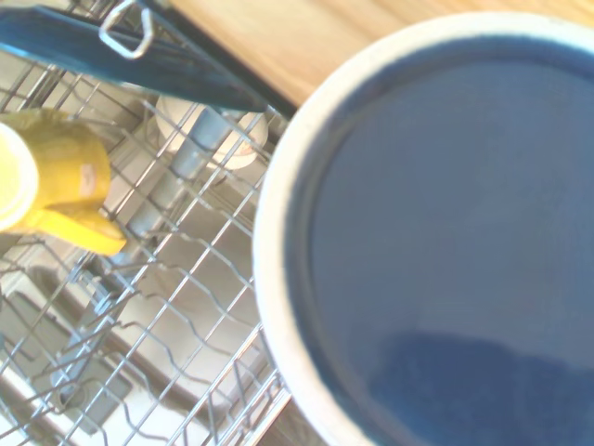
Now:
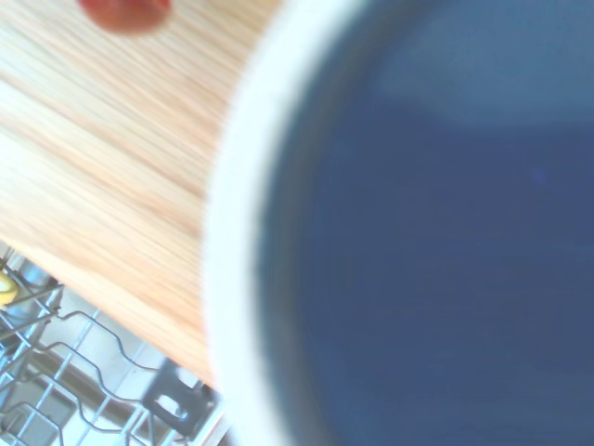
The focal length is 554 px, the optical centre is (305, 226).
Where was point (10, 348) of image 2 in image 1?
[114, 295]
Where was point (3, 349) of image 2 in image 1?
[107, 295]
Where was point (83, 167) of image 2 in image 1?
[357, 26]
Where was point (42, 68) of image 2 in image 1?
out of view
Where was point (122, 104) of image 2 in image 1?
out of view
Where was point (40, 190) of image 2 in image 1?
[321, 43]
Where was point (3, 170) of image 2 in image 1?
[294, 25]
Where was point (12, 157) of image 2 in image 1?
[303, 16]
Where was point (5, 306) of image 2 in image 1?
[116, 253]
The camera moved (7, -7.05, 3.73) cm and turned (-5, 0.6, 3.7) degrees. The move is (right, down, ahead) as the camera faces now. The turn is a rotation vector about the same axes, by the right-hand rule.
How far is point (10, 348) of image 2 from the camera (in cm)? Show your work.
Same point in image 1: (114, 295)
Lens distortion: small
Corrected for the turn = (114, 295) rotated by (5, -0.6, -3.7) degrees = (112, 259)
Shift in x = 112 - 10 = 102 px
Pixels from centre = 112 - 305 = -193 px
Depth = (focal length × move right - pixels from centre × move ahead) / shift = (554 × 7 - (-193) × 3.73) / 102 = (3878 - (-719.89)) / 102 = 4597.89 / 102 = 45.1 cm
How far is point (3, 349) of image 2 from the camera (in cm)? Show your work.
Same point in image 1: (107, 295)
Lens distortion: small
Corrected for the turn = (107, 295) rotated by (5, -0.6, -3.7) degrees = (105, 259)
Shift in x = 105 - 3 = 102 px
Pixels from centre = 105 - 305 = -200 px
Depth = (focal length × move right - pixels from centre × move ahead) / shift = (554 × 7 - (-200) × 3.73) / 102 = (3878 - (-746)) / 102 = 4624 / 102 = 45.3 cm
